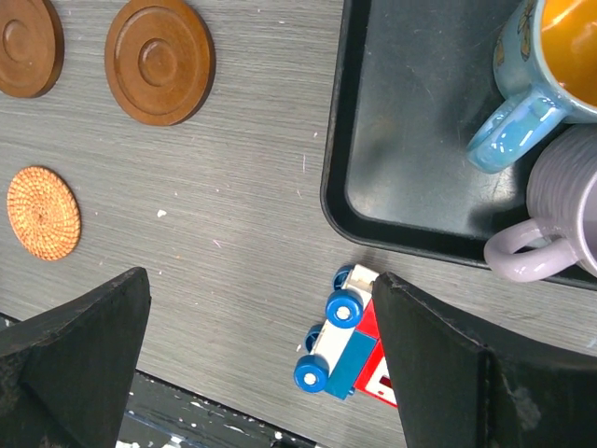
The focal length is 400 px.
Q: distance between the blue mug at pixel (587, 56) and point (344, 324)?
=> 23.4 centimeters
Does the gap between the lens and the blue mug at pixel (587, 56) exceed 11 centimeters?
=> Yes
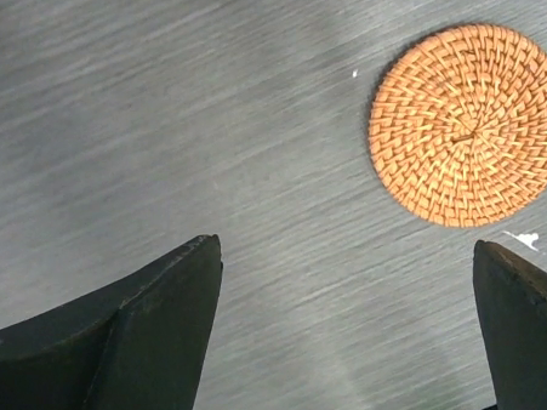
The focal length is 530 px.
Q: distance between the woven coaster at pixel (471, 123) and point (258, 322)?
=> 15.2 centimeters
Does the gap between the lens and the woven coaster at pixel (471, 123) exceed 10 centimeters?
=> Yes
